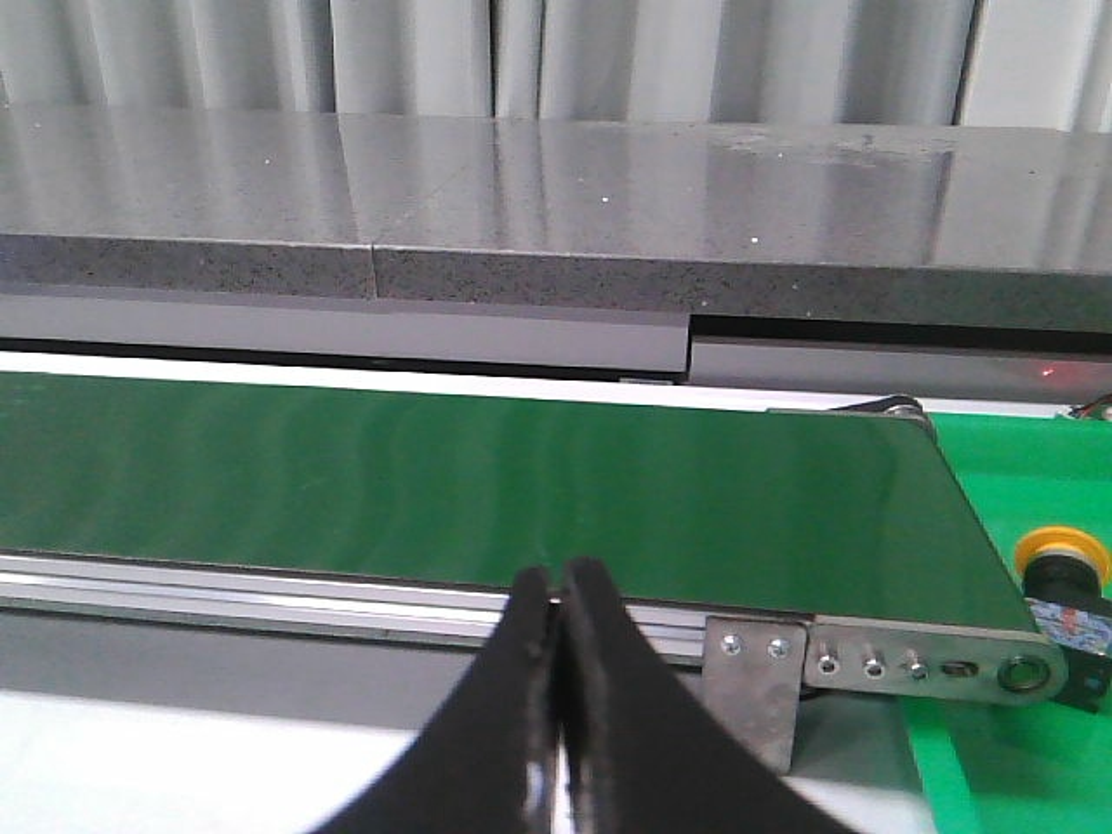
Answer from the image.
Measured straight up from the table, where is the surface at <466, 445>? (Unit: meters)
It's 0.070 m up.
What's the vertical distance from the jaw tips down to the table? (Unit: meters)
I'd estimate 0.181 m.
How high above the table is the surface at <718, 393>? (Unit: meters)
Its height is 0.000 m.
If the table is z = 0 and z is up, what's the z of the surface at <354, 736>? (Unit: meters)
Its height is 0.000 m.
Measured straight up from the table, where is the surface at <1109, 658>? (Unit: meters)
Its height is 0.029 m.
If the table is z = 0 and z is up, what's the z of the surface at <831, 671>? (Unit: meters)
It's 0.054 m up.
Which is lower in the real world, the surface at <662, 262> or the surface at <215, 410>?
The surface at <215, 410> is lower.
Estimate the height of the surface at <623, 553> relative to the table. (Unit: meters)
Its height is 0.069 m.
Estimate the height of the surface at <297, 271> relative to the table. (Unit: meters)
It's 0.077 m up.
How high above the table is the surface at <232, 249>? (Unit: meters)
It's 0.089 m up.
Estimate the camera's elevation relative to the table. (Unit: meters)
The camera is at 0.260 m.
